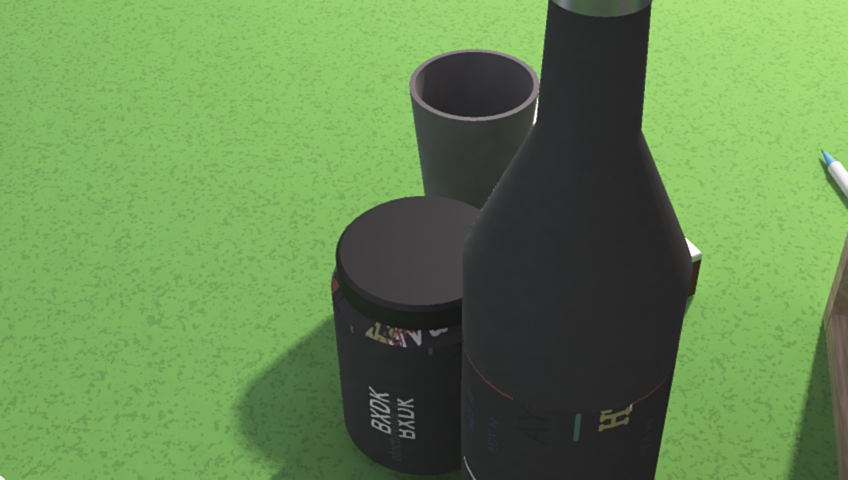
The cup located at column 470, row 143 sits 22.7 inches from the camera.
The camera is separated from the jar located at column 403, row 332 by 18.7 inches.
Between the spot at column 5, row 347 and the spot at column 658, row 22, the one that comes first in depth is the spot at column 5, row 347.
